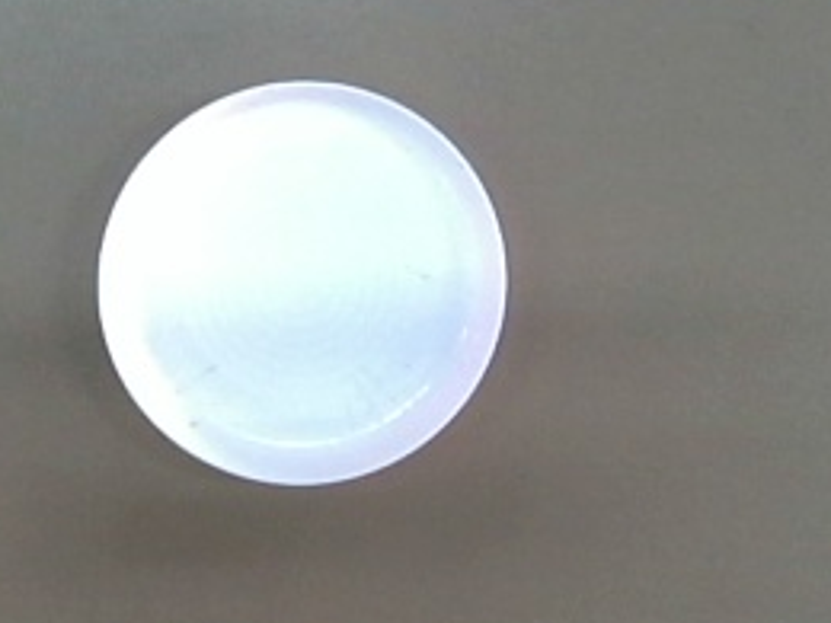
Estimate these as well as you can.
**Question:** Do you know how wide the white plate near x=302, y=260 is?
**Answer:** approximately 18.3cm

